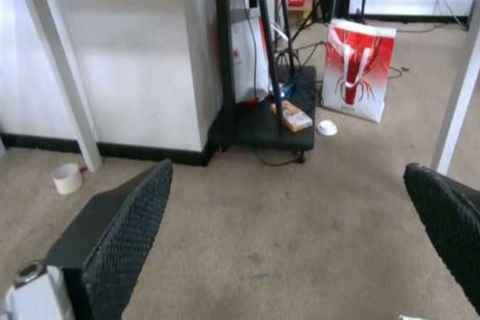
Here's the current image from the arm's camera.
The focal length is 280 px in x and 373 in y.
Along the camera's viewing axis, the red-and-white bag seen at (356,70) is 1.26 m out.
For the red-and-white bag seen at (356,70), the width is 0.28 m.
